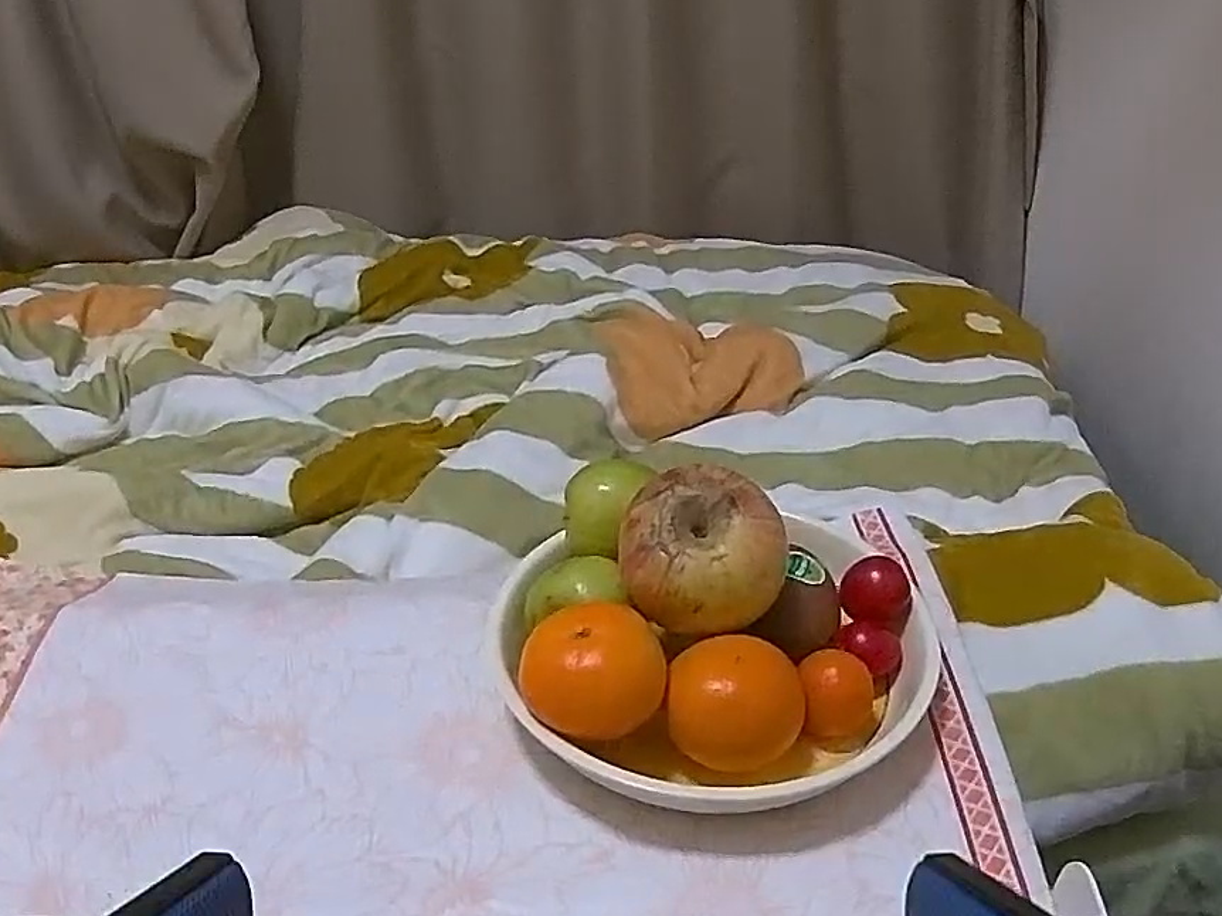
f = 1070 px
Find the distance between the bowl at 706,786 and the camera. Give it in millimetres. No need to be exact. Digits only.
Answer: 427
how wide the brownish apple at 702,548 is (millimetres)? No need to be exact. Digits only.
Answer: 70
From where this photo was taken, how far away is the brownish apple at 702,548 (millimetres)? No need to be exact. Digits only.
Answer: 423
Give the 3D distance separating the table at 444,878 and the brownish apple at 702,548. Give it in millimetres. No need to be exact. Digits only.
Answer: 166
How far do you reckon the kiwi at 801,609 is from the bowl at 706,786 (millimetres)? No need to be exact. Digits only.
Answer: 94
